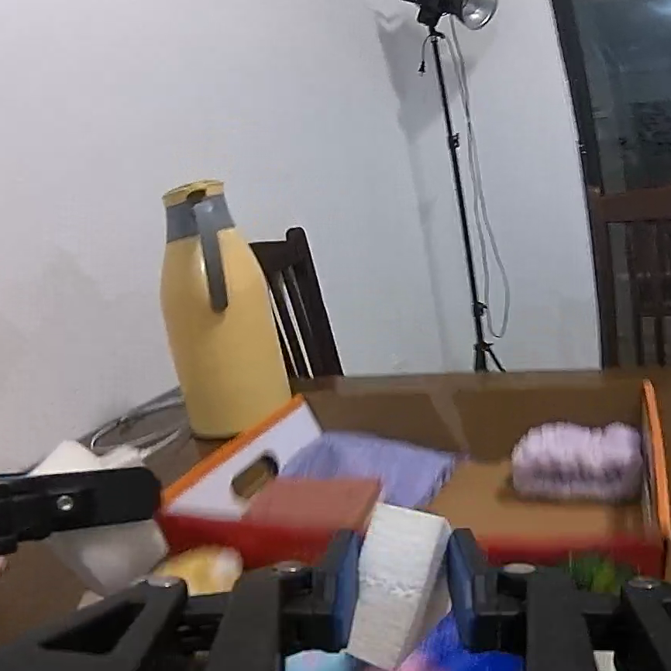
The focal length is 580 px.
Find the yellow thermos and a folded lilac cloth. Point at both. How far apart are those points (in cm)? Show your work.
Yellow thermos: pixel (220, 329), depth ~ 64.6 cm
Folded lilac cloth: pixel (379, 469), depth ~ 47.5 cm
Difference in the image plane ~ 24.1 cm
Depth difference = 64.6 - 47.5 = 17.1 cm
Total distance = sqrt(difference in the image plane**2 + depth difference**2) = sqrt(24.1**2 + 17.1**2) = 29.6 cm
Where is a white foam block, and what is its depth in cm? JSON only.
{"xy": [398, 581], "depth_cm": 13.2}
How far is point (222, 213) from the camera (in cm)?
64.5
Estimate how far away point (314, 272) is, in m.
1.337
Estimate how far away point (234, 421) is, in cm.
68.2
